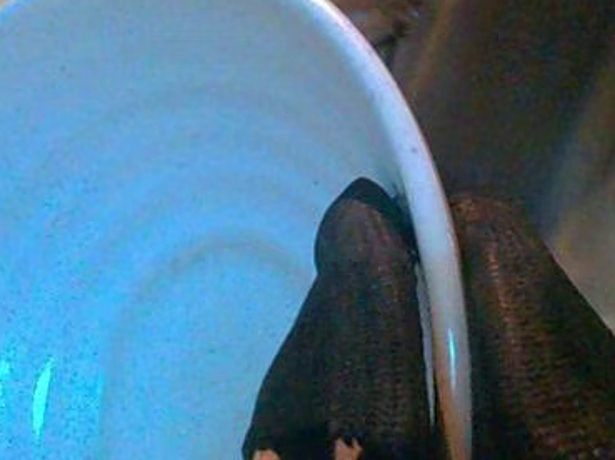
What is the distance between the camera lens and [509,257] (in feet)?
0.235

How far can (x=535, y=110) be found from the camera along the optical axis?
1.760 ft

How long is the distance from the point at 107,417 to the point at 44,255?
4.1 cm

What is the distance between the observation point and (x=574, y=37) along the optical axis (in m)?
0.539

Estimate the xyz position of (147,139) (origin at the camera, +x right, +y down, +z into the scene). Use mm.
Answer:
(-36, -21, 156)

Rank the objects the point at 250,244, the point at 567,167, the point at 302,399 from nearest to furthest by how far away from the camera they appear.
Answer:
1. the point at 302,399
2. the point at 250,244
3. the point at 567,167

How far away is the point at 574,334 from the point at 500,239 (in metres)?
0.014

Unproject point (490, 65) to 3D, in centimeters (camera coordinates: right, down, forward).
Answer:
(15.1, -13.5, 53.7)

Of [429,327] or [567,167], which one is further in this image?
[567,167]

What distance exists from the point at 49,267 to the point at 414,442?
0.431 ft

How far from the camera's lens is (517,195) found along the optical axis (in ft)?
1.731

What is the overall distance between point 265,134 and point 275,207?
0.051 ft

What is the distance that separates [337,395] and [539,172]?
0.508 meters

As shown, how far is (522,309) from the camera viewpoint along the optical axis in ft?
0.217

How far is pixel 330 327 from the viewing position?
6.8cm

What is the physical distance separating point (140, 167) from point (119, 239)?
1.9 centimetres

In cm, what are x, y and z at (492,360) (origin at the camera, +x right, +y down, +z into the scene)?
(1.8, 1.3, 6.5)

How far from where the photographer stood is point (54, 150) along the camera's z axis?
163 mm

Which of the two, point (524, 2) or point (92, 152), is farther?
point (524, 2)

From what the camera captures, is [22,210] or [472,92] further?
[472,92]

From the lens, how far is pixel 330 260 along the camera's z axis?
7.7 cm

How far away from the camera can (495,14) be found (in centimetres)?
53.8

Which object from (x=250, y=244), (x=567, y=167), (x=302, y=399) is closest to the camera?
(x=302, y=399)
